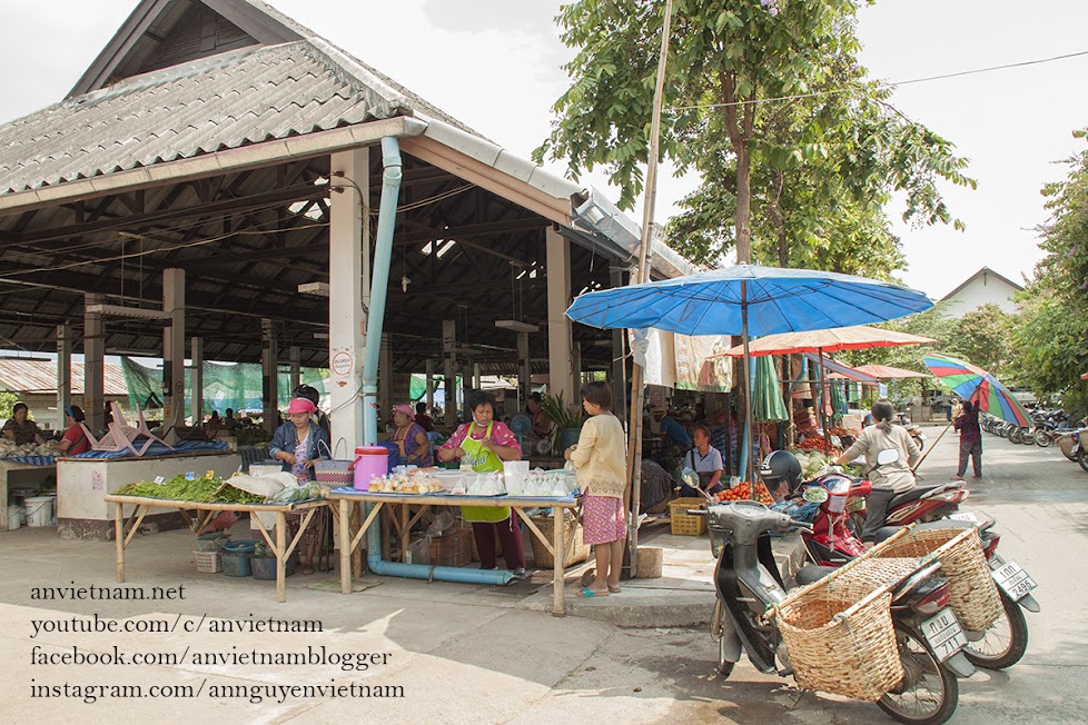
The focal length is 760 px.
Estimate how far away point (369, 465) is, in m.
6.152
